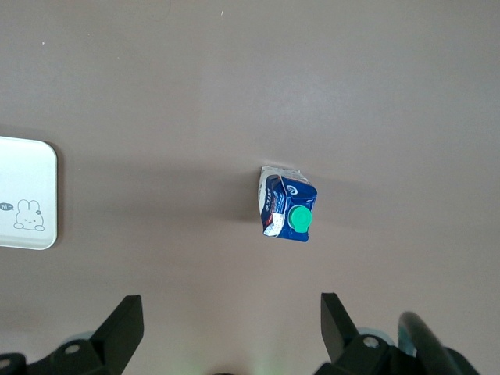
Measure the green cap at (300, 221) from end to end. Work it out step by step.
Actual span ≈ 3.5 cm
Endpoints: (300, 206), (300, 232)
Span in pixels = 232 - 206 = 26 px
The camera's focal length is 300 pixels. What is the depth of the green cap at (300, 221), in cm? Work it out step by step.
Depth = focal length · actual span / span in pixels = 300 · 3.5 / 26 = 40.4 cm
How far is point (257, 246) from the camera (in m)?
0.624
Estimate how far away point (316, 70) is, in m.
0.559
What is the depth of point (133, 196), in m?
0.599
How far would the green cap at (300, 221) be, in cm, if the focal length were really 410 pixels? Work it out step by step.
Depth = focal length · actual span / span in pixels = 410 · 3.5 / 26 = 55.2 cm
